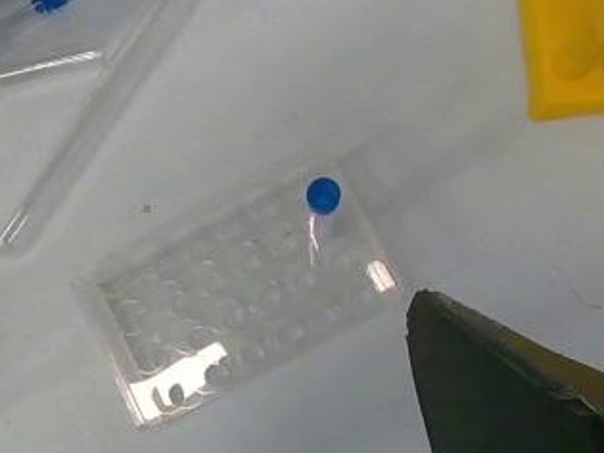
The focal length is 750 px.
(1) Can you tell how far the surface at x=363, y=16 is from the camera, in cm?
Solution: Around 38.8 cm.
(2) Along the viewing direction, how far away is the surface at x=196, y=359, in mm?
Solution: Around 354 mm.
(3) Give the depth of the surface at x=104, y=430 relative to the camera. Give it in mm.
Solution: Around 348 mm.
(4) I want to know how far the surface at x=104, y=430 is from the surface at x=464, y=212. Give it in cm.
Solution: Around 19.9 cm.
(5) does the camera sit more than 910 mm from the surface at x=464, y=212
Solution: No.
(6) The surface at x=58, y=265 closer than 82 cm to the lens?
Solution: Yes.
